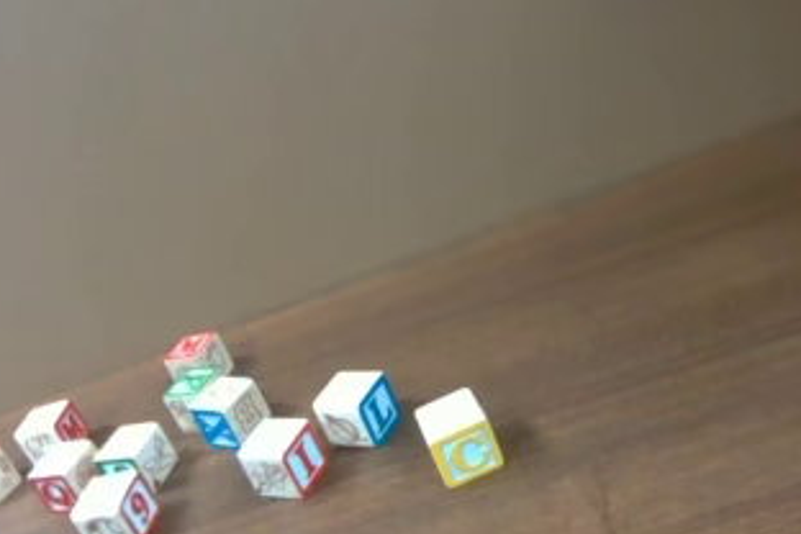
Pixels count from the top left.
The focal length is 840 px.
Suppose the red-lettered cube at (60, 476) and the yellow-lettered cube at (453, 424) trade spots. Would the red-lettered cube at (60, 476) then be the one farther left in the image?
A. no
B. yes
A
To correct an aim that landed on the larger-looking cube at (355, 406) when the red-lettered cube at (60, 476) was the target, which way in the image should it move, left or right?
A. right
B. left
B
If the arm on the image's right takes whichever of the two is further right, which does it take, the larger-looking cube at (355, 406) or the green-faced cube at (139, 450)?
A. the larger-looking cube
B. the green-faced cube
A
If the camera were centred on the yellow-lettered cube at (453, 424) and should pan to centre the green-faced cube at (139, 450), which pan direction would be an error, left or right?
A. left
B. right
B
